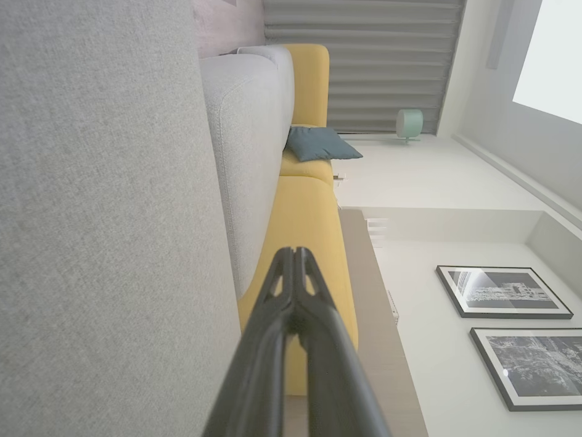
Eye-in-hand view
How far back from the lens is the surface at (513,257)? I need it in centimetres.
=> 206 cm, roughly.
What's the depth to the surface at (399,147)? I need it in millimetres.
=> Close to 3345 mm.
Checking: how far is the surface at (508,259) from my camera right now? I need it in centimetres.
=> 204 cm from the camera.
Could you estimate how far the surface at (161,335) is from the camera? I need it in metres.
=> 0.25 m.
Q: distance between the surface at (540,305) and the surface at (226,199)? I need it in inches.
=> 75 in
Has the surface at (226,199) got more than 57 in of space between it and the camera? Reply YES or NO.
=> NO
